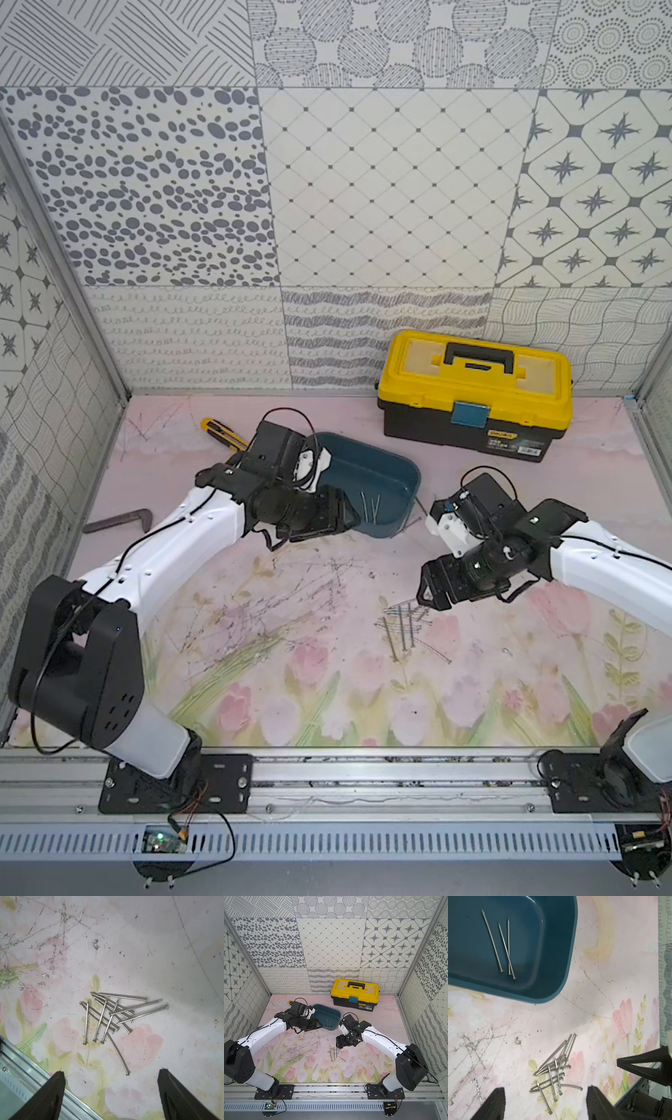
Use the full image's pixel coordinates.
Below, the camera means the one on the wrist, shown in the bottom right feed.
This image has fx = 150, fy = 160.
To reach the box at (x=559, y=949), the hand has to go right.
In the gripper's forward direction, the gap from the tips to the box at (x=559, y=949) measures 6.6 inches.
